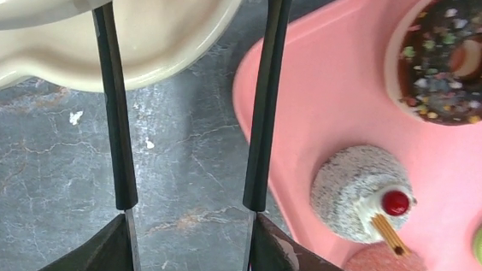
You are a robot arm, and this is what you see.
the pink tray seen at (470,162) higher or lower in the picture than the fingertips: higher
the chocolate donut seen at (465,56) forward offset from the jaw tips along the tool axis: 7.5 cm
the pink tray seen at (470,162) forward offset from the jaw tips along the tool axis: 6.1 cm
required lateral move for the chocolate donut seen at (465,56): right
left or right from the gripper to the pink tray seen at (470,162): right
